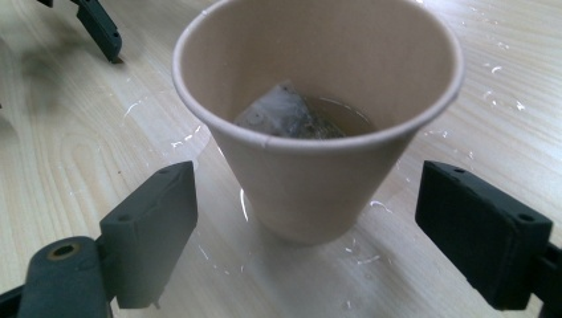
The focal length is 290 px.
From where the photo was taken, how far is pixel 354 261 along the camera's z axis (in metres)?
0.12

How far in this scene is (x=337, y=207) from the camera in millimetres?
87

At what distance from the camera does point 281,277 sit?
0.390ft

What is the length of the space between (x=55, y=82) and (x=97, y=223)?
13.3 centimetres

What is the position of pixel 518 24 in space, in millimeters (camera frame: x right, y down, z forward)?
(179, -101, 216)

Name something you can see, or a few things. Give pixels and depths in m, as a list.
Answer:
- paper cup [316,119]: 0.114 m

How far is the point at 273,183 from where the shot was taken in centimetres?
7.3

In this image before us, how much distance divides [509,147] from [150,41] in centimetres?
25.6

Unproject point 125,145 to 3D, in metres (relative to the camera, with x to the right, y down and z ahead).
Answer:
(-0.090, -0.008, 0.167)

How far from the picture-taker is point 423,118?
6.1 cm

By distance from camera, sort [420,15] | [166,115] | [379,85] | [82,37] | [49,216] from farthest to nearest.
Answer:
1. [82,37]
2. [166,115]
3. [49,216]
4. [379,85]
5. [420,15]

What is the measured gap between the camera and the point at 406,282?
0.12 metres

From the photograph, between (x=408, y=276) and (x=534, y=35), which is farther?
(x=534, y=35)

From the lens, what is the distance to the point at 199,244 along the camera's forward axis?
129mm

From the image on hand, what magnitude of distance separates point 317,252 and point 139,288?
7.8 centimetres

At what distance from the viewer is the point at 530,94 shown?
17.1 cm

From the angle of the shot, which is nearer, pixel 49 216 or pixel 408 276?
pixel 408 276

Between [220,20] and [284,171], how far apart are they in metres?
0.06
